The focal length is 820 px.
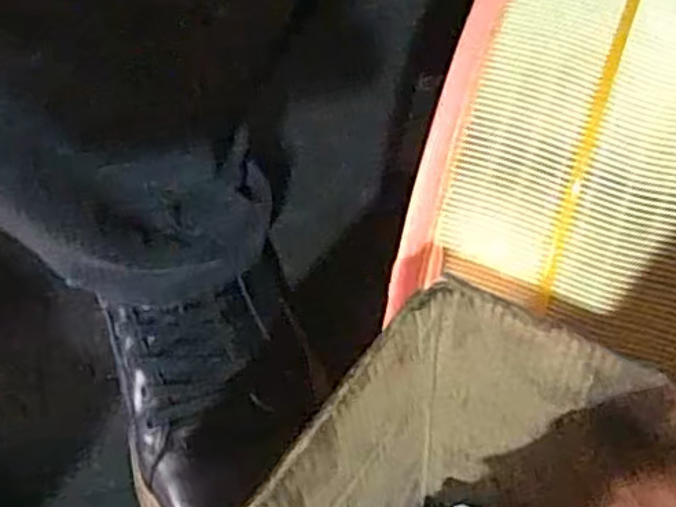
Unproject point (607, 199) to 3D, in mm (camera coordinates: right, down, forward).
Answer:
(109, -22, 325)

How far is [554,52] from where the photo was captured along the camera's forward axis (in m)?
0.331

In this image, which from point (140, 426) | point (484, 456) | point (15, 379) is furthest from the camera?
point (15, 379)

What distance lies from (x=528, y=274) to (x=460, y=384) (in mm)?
55

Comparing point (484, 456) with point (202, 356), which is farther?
point (202, 356)

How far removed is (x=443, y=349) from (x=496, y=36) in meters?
0.133

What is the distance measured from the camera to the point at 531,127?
1.092 feet

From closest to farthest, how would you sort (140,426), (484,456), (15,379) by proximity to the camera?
1. (484,456)
2. (140,426)
3. (15,379)

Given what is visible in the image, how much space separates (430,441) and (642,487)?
0.152m

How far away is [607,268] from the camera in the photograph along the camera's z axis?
33.0 cm

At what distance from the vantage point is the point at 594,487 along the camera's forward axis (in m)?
0.311

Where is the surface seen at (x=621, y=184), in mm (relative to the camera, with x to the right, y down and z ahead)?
(114, -28, 322)

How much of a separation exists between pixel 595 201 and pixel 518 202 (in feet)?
0.102

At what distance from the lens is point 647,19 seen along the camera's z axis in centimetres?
32.8

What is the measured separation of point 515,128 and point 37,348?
1.092 feet

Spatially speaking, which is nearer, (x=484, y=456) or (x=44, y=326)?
(x=484, y=456)

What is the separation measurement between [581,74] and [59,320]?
35.7 centimetres

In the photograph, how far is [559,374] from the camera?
0.934 feet

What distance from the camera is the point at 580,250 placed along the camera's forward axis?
1.090ft

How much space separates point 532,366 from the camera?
290 millimetres

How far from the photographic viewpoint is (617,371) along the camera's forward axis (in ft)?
0.881

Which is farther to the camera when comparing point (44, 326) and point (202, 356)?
point (44, 326)

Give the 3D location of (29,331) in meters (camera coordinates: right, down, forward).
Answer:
(-0.188, 0.047, 0.525)
